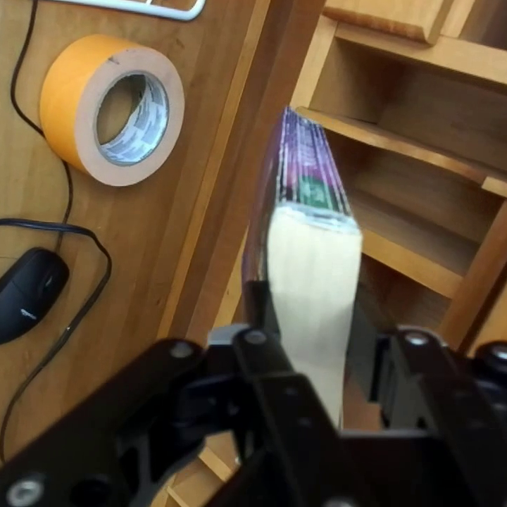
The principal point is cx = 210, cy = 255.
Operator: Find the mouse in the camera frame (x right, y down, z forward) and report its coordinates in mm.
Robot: [-175, 43, 461]
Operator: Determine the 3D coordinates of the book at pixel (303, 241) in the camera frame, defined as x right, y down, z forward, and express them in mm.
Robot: [29, -4, 162]
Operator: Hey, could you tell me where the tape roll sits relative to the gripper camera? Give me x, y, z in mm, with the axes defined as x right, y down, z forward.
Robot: [-82, -149, 390]
